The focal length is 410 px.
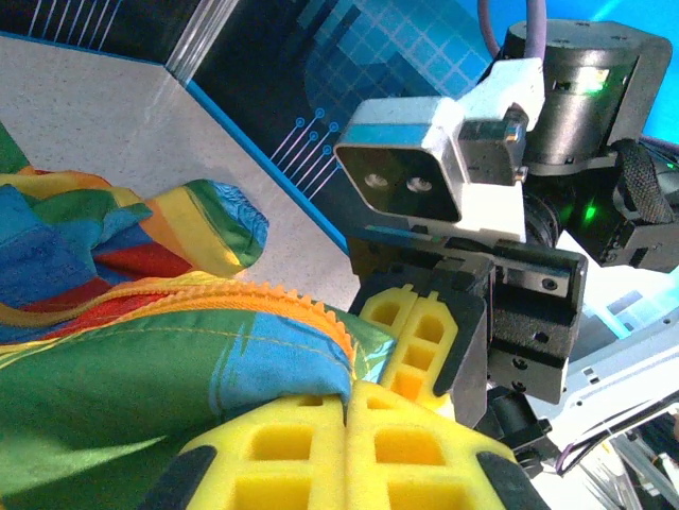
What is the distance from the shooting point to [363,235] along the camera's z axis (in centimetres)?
19.5

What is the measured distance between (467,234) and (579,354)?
0.672m

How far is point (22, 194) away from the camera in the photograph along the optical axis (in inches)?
13.60

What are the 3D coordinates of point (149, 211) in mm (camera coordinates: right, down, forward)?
(-205, -46, 442)

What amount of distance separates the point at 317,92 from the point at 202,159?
0.264 meters

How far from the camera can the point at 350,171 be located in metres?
0.154

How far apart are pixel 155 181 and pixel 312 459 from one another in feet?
1.706

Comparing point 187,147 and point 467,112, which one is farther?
point 187,147

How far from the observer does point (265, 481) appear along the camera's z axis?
5.9 centimetres

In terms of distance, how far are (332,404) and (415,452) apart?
17 millimetres

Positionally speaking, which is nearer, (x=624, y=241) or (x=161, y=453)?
(x=161, y=453)

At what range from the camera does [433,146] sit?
123mm

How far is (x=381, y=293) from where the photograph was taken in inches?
6.56

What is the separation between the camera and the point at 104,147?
49.2 centimetres

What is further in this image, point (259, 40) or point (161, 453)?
point (259, 40)

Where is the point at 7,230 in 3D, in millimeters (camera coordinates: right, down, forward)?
(-240, -18, 296)

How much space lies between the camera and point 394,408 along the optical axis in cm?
7.8
